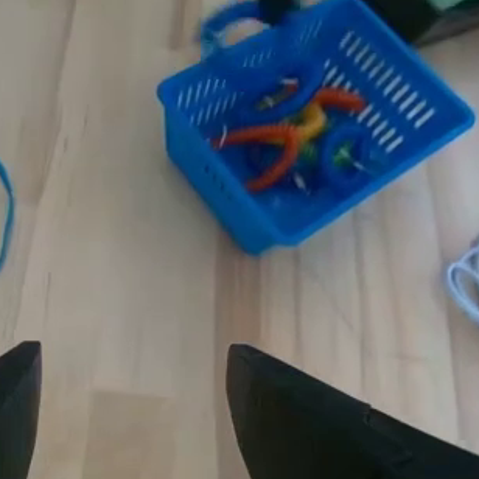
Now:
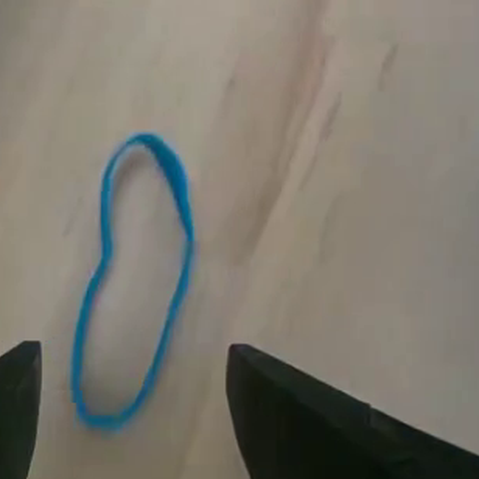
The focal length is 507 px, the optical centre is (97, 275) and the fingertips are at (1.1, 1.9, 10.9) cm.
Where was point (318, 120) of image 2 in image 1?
[61, 143]
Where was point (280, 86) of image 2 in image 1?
[43, 129]
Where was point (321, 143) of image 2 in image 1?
[63, 154]
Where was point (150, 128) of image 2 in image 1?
out of view
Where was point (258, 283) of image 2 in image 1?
[43, 212]
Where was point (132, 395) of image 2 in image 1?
out of view
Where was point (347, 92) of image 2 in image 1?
[71, 130]
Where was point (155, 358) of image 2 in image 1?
[2, 248]
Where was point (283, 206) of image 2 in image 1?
[50, 181]
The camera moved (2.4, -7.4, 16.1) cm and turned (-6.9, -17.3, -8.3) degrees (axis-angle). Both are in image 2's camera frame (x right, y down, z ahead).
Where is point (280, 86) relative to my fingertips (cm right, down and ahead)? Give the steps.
Match in image 1: (43, 129)
Lens distortion: too large to triangulate
Estimated depth ≈ 14.5 cm
Right of the camera = (x - centre x) · depth / focal length = (280 - 97) · 14.5 / 507 = 5.2 cm
Down from the camera = (y - centre y) · depth / focal length = (86 - 275) · 14.5 / 507 = -5.4 cm
From the fingertips = (right, down, depth) - fingertips = (5.2, -5.4, 14.5) - (1.1, 1.9, 10.9) = (4.1, -7.3, 3.6) cm
Is that point where the fingertips would close? no
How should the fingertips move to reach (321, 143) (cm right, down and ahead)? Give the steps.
Match in image 1: (63, 154)
Lens distortion: small
With the camera's turn undone = (63, 154) rotated by (6.9, 17.3, 8.3) degrees = (244, 90)
Shift in x = 244 - 321 = -77 px
Pixels from centre = 244 - 97 = 147 px
Depth = (focal length · move right - pixels from centre · move ahead) / shift = (507 · 2.4 - 147 · 16.1) / (-77) = (1216.8 - 2366.7) / (-77) = -1149.9 / (-77) = 14.9 cm
Right of the camera = (x - centre x) · depth / focal length = (321 - 97) · 14.9 / 507 = 6.6 cm
Down from the camera = (y - centre y) · depth / focal length = (143 - 275) · 14.9 / 507 = -3.9 cm
From the fingertips = (right, down, depth) - fingertips = (6.6, -3.9, 14.9) - (1.1, 1.9, 10.9) = (5.5, -5.8, 4.0) cm
Is that point where the fingertips would close? no
